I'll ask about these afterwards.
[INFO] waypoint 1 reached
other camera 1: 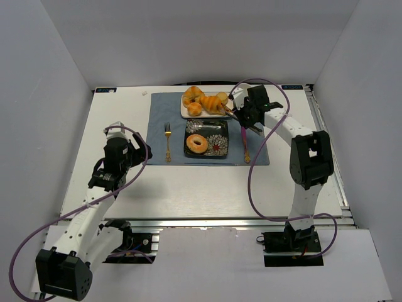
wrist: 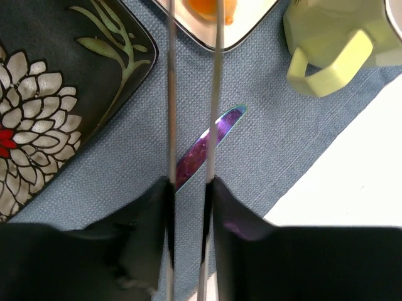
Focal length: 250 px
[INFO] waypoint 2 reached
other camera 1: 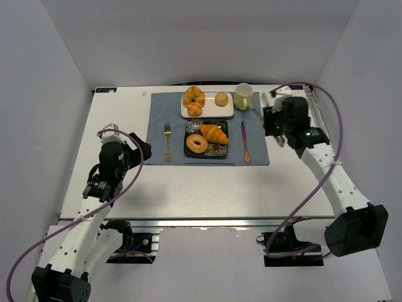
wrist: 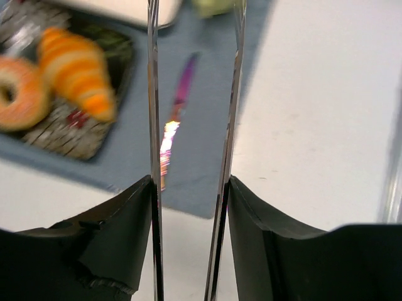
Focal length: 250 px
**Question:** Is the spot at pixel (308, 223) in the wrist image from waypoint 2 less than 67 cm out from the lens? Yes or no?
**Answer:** yes

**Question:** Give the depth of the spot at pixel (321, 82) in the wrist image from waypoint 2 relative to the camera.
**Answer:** Estimated at 39.0 cm.

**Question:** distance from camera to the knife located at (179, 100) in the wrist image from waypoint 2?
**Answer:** 36.8 cm from the camera.

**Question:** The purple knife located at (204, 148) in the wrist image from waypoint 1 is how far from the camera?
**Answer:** Approximately 22.5 cm.

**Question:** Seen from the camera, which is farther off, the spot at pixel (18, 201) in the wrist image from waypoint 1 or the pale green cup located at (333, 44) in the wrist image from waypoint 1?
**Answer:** My answer is the spot at pixel (18, 201) in the wrist image from waypoint 1.

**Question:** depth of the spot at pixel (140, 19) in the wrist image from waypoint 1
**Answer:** Roughly 18.7 cm.

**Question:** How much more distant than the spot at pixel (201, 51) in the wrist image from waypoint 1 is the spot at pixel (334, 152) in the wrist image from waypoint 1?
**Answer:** by 5.0 cm

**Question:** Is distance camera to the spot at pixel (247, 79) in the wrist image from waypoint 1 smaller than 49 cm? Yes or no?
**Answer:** yes

